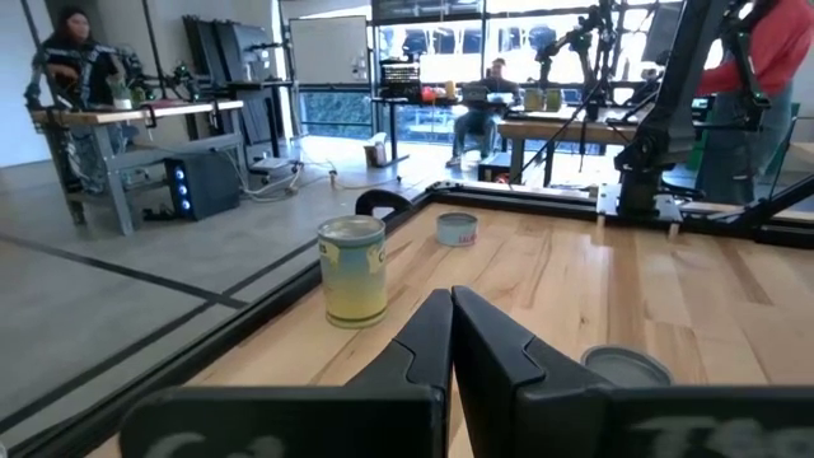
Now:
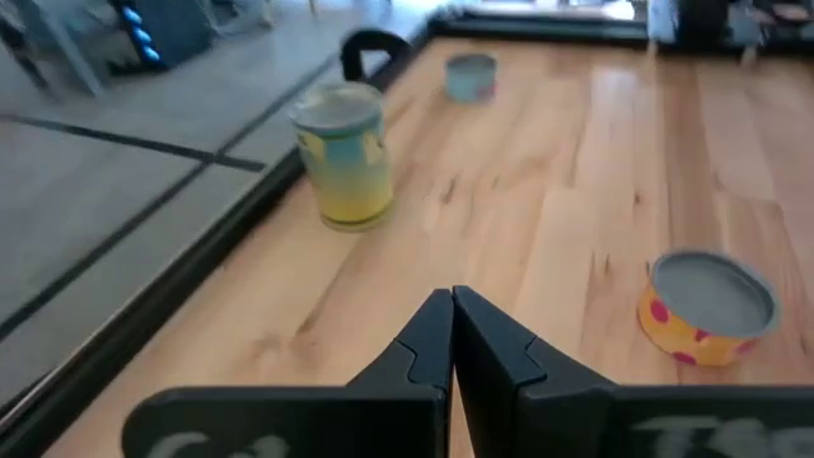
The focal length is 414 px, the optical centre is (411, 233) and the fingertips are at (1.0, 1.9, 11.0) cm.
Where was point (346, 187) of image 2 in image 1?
[351, 288]
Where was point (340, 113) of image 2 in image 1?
[354, 233]
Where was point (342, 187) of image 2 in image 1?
[348, 288]
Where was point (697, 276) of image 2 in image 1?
[618, 364]
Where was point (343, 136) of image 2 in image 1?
[354, 247]
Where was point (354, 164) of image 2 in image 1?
[359, 270]
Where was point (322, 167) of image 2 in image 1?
[335, 269]
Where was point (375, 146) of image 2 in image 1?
[377, 260]
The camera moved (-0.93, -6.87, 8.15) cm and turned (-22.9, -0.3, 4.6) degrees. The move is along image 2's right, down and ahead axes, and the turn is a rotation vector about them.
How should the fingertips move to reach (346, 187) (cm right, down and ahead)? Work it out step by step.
Same point in image 1: (351, 288)
Lens distortion: small
Corrected for the turn = (351, 288) rotated by (22.9, 0.3, -4.6) degrees = (350, 124)
Parallax in y = 124 - 187 = -63 px
Pixels from centre = 124 - 233 = -109 px
Depth = (focal length × move down - pixels from centre × move ahead) / parallax = (414 × (-6.87) - (-109) × 8.15) / (-63) = (-2844.18 - (-888.35)) / (-63) = -1955.83 / (-63) = 31.0 cm
Right of the camera = (x - centre x) × depth / focal length = (346 - 411) × 31.0 / 414 = -4.9 cm
Down from the camera = (y - centre y) × depth / focal length = (187 - 233) × 31.0 / 414 = -3.4 cm
From the fingertips = (right, down, depth) - fingertips = (-4.9, -3.4, 31.0) - (1.0, 1.9, 11.0) = (-5.9, -5.3, 20.0) cm
Would closing now pinch that exact spot? no
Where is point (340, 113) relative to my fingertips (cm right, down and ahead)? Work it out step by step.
Same point in image 1: (354, 233)
Lens distortion: small
Corrected for the turn = (354, 233) rotated by (22.9, 0.3, -4.6) degrees = (345, 64)
Parallax in y = 64 - 113 = -49 px
Pixels from centre = 64 - 233 = -169 px
Depth = (focal length × move down - pixels from centre × move ahead) / parallax = (414 × (-6.87) - (-169) × 8.15) / (-49) = (-2844.18 - (-1377.35)) / (-49) = -1466.83 / (-49) = 29.9 cm
Right of the camera = (x - centre x) × depth / focal length = (340 - 411) × 29.9 / 414 = -5.1 cm
Down from the camera = (y - centre y) × depth / focal length = (113 - 233) × 29.9 / 414 = -8.7 cm
From the fingertips = (right, down, depth) - fingertips = (-5.1, -8.7, 29.9) - (1.0, 1.9, 11.0) = (-6.1, -10.6, 18.9) cm
Would closing now pinch that exact spot? no
